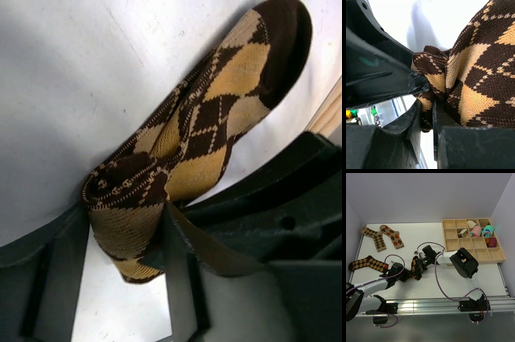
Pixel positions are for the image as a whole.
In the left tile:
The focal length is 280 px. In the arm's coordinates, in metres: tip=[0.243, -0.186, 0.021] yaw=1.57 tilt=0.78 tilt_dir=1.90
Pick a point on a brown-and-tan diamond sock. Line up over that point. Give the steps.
Brown-and-tan diamond sock: at (208, 120)
Spot straight below the gripper: (124, 206)
Offset right in the picture: about 0.057 m
Offset up in the picture: about 0.034 m
Picture right, in the arm's axes = (cos(yaw), sin(yaw)) = (cos(1.57), sin(1.57)) = (0.001, 1.000)
Picture up, in the arm's axes = (-sin(yaw), cos(yaw)) = (-1.000, 0.001)
Move = offset right * picture right + offset up * picture up = 0.057 * (0.001, 1.000) + 0.034 * (-1.000, 0.001) = (-0.034, 0.057) m
Target = tip + move = (0.243, -0.186) + (-0.034, 0.057) = (0.209, -0.129) m
Length of the move = sqrt((-0.034)^2 + 0.057^2) = 0.066 m
Already lined up (within 0.02 m)? 0.066 >= 0.02, so no
